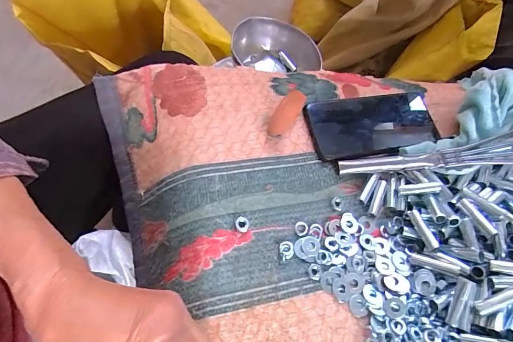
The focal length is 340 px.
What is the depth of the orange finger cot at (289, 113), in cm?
38.8
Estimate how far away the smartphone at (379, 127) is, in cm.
40.4
